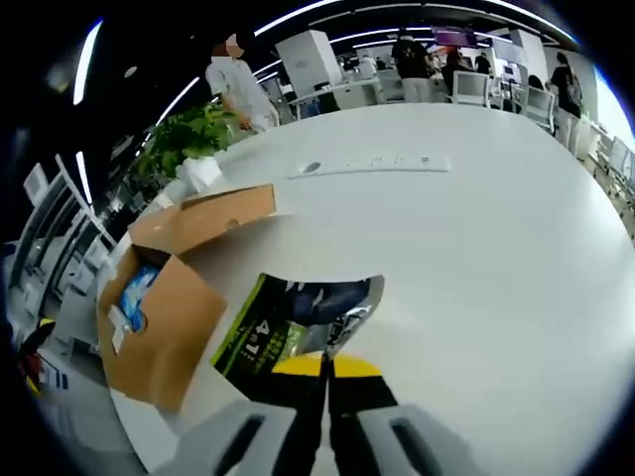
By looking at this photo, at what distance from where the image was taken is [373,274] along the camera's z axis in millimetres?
196

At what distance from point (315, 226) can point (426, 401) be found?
0.232 m

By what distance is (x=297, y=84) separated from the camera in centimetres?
397.9

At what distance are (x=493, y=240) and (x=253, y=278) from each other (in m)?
0.281

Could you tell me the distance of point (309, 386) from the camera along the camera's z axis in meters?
0.074

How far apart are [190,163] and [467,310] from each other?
74.3 centimetres

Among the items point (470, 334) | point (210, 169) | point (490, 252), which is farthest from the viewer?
point (210, 169)

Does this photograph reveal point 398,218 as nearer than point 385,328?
No

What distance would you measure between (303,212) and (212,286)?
17.0 centimetres

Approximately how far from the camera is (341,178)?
1.115 ft

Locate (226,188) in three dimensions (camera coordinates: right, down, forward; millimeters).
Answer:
(-277, -184, 516)

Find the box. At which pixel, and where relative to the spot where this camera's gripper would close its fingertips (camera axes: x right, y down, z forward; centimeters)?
(158, 331), offset (-16.7, 1.6, 1.1)

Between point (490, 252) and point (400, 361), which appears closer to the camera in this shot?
point (400, 361)

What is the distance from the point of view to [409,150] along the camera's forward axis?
0.347 meters

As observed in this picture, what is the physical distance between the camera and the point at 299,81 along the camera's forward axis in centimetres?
390.3

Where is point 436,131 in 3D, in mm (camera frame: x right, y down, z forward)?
(262, -295, 385)

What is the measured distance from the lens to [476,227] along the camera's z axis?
0.189m

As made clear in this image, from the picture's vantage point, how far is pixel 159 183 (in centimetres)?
418.6

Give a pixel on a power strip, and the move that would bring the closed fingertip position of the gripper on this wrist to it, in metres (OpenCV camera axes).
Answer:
(372, 162), offset (0.073, -0.224, 0.221)
